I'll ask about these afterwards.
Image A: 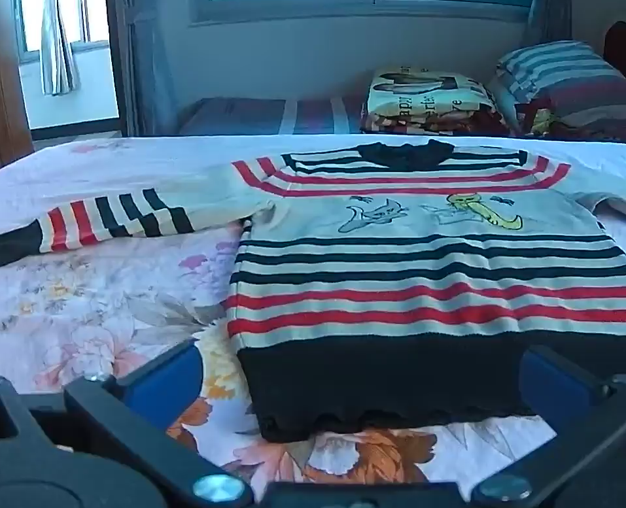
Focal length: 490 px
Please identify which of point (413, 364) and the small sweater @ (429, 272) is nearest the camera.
point (413, 364)
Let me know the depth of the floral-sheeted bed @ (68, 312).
18.0 inches
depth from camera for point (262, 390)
14.7 inches
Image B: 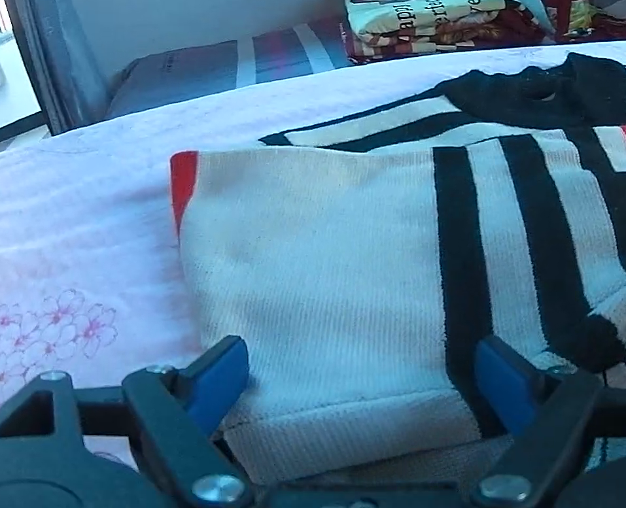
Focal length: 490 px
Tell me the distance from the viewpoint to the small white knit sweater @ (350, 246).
8.1 inches
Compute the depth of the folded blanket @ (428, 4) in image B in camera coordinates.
43.2 inches
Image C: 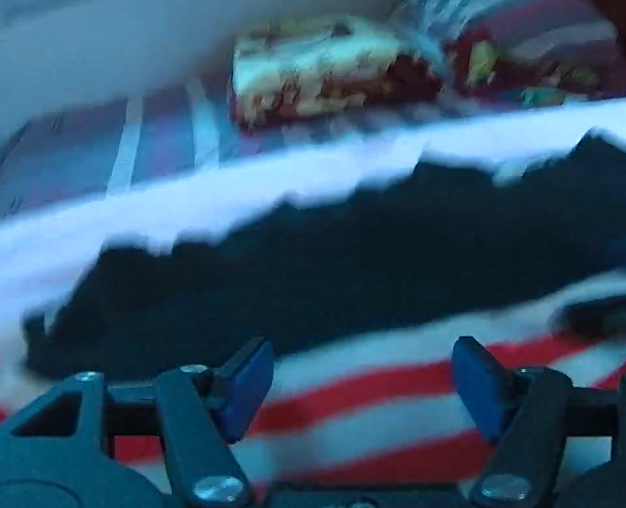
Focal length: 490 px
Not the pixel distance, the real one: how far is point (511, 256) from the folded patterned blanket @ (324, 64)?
38.1 inches
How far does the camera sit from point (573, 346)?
6.7 inches
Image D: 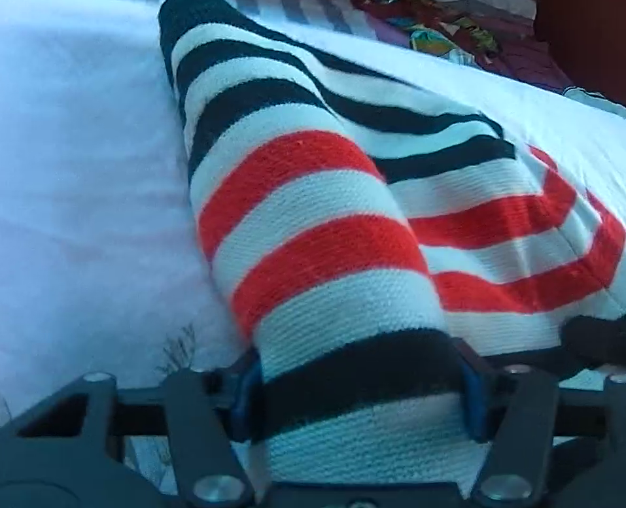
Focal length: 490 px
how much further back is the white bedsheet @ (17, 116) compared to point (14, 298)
1.7 inches
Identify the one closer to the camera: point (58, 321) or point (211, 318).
point (58, 321)
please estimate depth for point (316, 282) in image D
4.9 inches
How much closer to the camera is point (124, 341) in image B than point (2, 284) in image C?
3.1 inches
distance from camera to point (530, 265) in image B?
6.7 inches
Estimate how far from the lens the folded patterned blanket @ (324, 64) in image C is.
42.5 inches
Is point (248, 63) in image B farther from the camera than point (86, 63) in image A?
no
